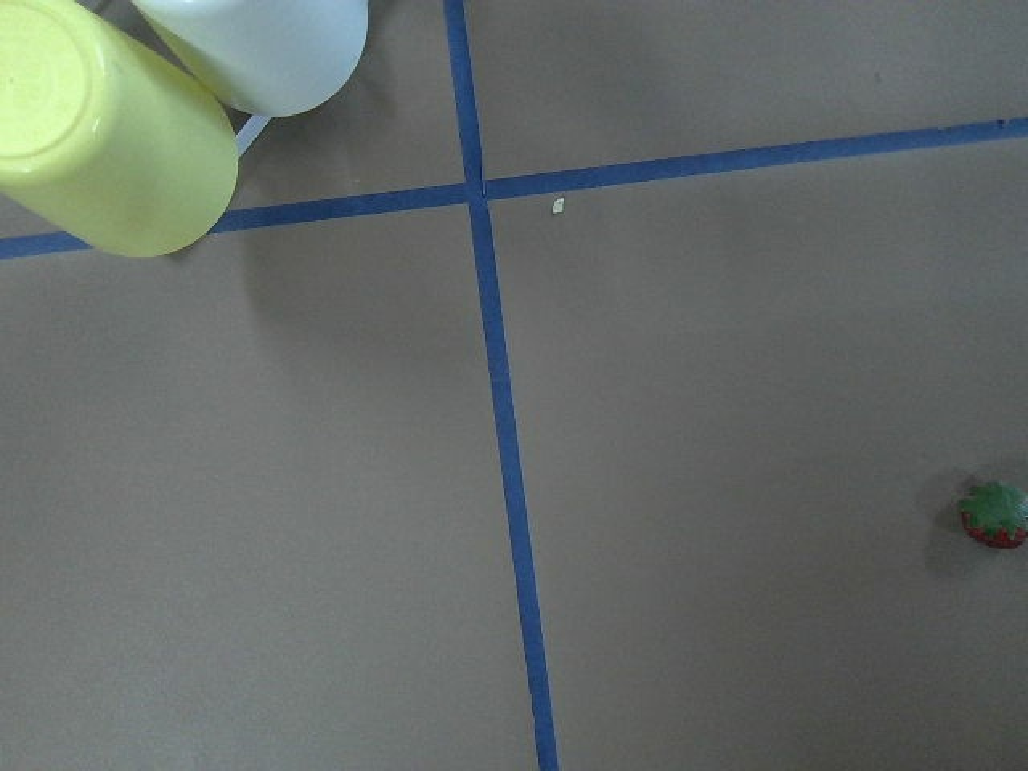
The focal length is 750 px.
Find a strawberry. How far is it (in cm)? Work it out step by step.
Position in the image: (993, 509)
Edges: (993, 482), (993, 546)
Apparent size = 546 - 482 = 64 px
Real size ≈ 3.0 cm
Distance = focal length * real size / apparent size = 750 * 3.0 / 64 = 35.2 cm
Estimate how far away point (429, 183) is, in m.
0.36
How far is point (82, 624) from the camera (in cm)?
36.4
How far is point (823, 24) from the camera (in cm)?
36.7
